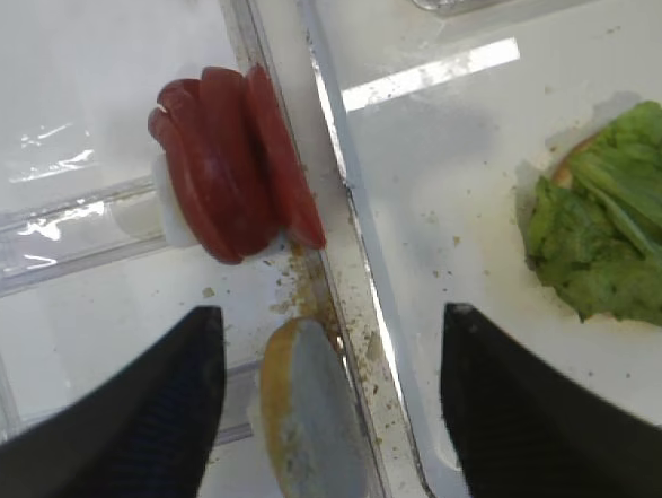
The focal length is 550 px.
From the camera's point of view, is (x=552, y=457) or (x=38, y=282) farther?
(x=38, y=282)

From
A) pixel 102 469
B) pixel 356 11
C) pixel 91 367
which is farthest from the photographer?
pixel 91 367

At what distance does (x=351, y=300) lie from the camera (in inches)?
10.96

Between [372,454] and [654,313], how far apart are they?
0.149 metres

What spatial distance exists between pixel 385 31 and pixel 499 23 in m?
0.055

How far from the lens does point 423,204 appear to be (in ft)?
0.889

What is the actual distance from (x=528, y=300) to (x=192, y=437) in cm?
21.4

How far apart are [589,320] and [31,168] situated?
11.21 inches

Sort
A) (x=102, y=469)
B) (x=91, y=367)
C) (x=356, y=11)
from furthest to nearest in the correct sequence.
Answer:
1. (x=91, y=367)
2. (x=356, y=11)
3. (x=102, y=469)

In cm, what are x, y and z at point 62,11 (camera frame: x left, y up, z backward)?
(13.1, 11.5, -26.5)

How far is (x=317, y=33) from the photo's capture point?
263 millimetres

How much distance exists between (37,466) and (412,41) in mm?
246

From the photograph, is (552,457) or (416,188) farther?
(416,188)

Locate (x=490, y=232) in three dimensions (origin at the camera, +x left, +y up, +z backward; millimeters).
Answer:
(-78, 8, -272)

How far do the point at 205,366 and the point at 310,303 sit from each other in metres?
0.173

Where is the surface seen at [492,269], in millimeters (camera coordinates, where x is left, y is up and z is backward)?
(-79, -10, -274)

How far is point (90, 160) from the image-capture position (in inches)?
10.69

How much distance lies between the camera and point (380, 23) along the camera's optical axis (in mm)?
262

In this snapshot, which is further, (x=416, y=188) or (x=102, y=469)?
(x=416, y=188)

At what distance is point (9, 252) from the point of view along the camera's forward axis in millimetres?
276

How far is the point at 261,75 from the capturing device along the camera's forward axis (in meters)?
0.213

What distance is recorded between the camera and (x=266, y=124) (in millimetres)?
209

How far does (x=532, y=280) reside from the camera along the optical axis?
10.81 inches
